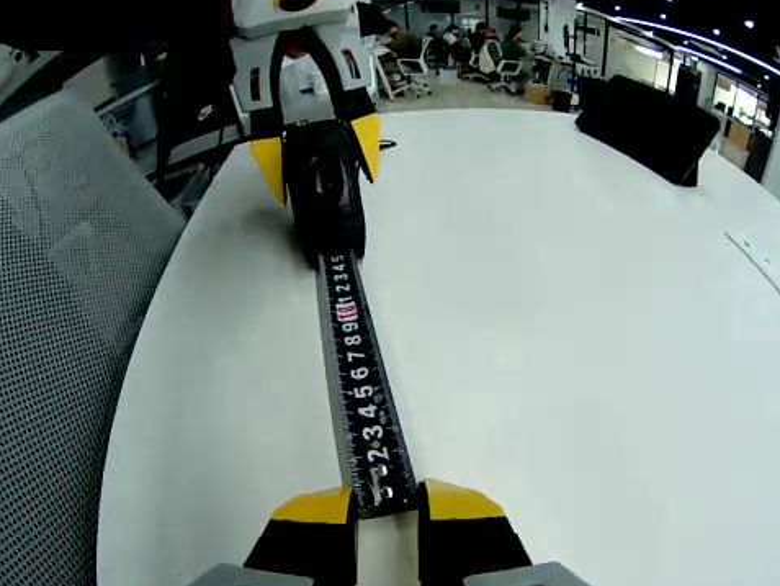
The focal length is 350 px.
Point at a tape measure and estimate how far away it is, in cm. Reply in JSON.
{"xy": [376, 465], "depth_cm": 12.0}
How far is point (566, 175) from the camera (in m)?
0.32
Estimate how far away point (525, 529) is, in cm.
10.9
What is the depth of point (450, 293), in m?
0.20
